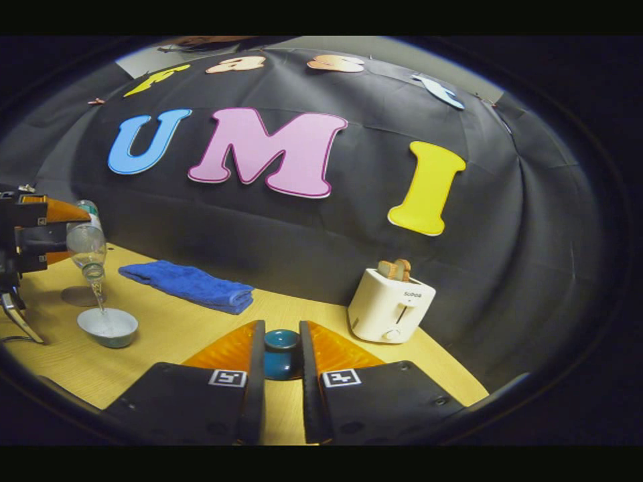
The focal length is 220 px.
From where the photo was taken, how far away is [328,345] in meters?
0.11

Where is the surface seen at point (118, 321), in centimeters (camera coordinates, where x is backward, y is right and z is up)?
(-17.9, -28.4, -13.5)

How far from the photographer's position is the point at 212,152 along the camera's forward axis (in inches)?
20.04

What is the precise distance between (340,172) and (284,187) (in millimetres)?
156

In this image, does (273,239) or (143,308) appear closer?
(143,308)

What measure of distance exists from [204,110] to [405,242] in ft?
2.59

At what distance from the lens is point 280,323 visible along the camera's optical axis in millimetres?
413

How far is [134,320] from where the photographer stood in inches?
7.52

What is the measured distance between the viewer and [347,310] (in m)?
0.57

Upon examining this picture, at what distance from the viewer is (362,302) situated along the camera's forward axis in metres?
0.45

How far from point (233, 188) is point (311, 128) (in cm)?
29.5

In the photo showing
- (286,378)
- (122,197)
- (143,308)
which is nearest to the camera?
(286,378)

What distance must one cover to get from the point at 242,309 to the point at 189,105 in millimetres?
782

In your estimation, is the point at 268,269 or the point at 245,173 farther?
the point at 268,269

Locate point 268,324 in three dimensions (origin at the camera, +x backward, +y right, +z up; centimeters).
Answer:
(-39.4, -10.1, -19.3)

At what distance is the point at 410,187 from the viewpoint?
21.47 inches

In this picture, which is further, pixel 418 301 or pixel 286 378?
pixel 418 301

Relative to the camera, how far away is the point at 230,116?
0.52 meters

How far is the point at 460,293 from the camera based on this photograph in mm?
581

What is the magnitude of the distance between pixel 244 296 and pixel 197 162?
1.509 feet

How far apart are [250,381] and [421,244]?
594 millimetres

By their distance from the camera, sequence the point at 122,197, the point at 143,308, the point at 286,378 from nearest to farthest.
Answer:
the point at 286,378 < the point at 143,308 < the point at 122,197

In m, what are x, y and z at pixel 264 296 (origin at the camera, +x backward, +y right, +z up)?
(-0.551, -0.153, -0.173)
